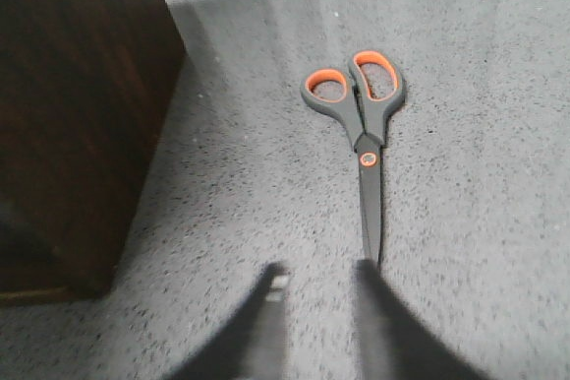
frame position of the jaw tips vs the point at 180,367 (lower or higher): higher
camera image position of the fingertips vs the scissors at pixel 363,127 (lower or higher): lower
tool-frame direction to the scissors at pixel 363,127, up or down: down
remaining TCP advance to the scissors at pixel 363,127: 23.2 centimetres
